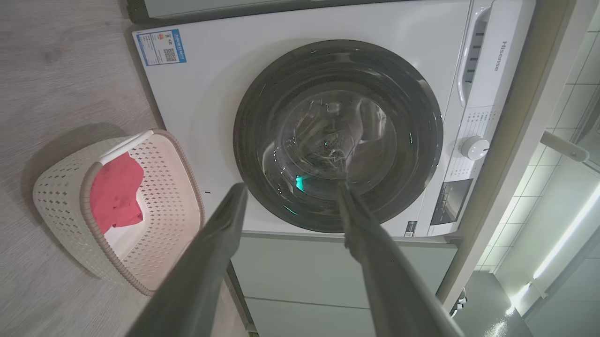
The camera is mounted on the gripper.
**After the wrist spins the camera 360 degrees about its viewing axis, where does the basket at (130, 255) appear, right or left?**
Left

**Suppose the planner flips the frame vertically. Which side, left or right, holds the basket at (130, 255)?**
Left

